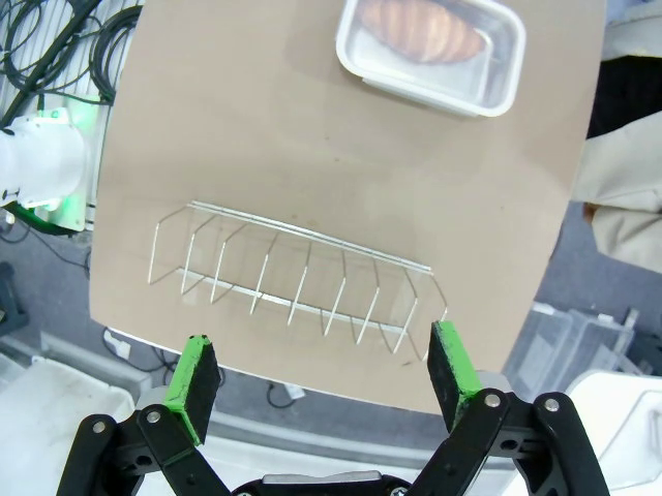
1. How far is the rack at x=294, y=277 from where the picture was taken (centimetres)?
The camera is 45 centimetres from the rack at x=294, y=277.
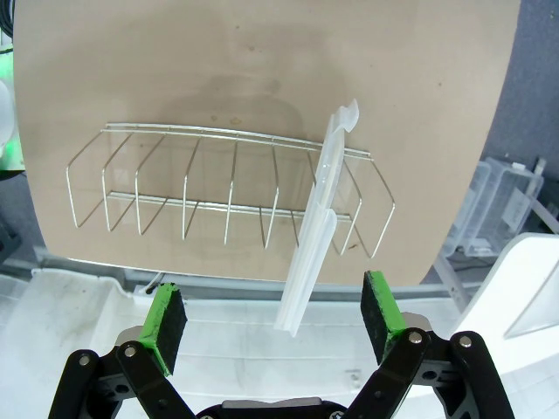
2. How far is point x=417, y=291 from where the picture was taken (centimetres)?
The camera is 181 centimetres from point x=417, y=291.
